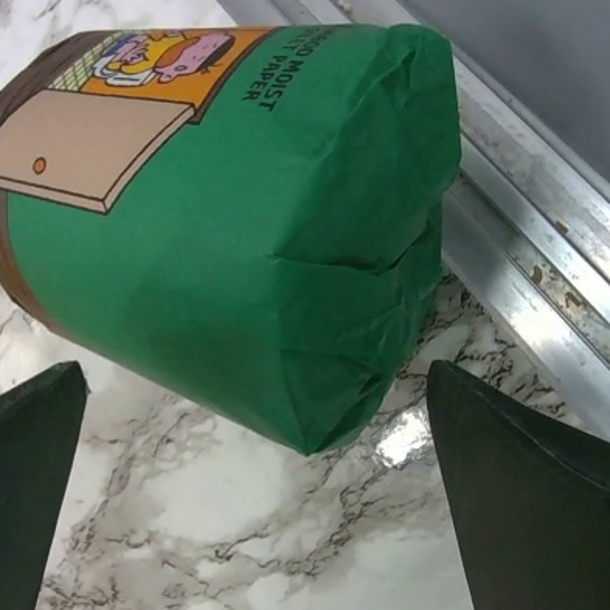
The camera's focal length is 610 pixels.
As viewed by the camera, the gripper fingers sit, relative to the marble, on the right.
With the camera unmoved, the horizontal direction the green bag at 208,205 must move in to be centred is right.
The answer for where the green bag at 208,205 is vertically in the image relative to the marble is up.
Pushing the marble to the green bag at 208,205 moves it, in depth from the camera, closer
